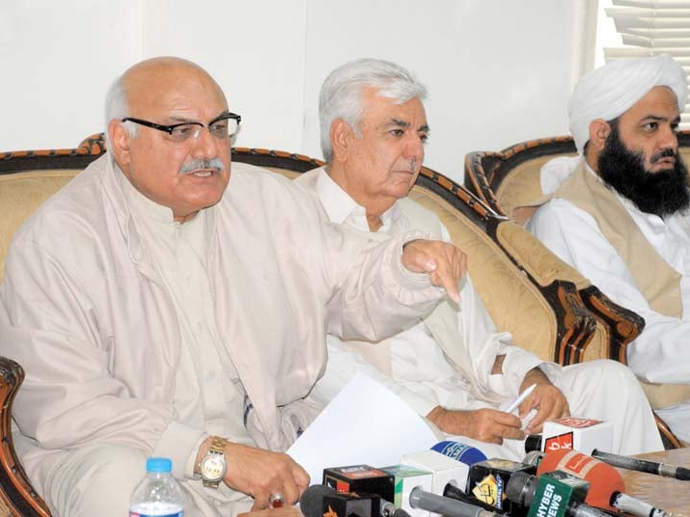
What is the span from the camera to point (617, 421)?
329 cm

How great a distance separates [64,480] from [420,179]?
1.99m

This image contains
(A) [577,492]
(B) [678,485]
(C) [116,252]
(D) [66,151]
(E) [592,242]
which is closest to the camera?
(A) [577,492]

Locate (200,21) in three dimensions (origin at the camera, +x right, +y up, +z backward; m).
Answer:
(-0.57, 0.93, -4.19)

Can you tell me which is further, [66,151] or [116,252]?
[66,151]

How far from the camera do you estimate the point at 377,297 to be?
300cm

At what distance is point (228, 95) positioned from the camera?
4.29 meters

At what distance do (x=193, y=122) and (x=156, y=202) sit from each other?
0.79ft

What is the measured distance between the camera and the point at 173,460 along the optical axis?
2527mm

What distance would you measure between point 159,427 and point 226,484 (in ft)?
0.71

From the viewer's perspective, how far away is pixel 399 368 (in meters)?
3.50

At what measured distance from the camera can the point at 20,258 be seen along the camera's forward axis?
2718 millimetres

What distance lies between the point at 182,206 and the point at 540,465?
1.30m

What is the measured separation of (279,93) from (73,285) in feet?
6.21

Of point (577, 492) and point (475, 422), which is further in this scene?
point (475, 422)

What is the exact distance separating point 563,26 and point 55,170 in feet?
9.22

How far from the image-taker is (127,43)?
13.7 feet

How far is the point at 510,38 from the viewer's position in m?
5.05

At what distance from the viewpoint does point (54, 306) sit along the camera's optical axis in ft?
8.74

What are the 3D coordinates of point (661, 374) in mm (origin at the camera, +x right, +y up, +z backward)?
(1158, -425, -3900)

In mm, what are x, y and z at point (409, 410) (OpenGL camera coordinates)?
(150, -354, -2487)

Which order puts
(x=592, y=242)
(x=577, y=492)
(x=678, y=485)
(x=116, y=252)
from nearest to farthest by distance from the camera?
(x=577, y=492) < (x=678, y=485) < (x=116, y=252) < (x=592, y=242)
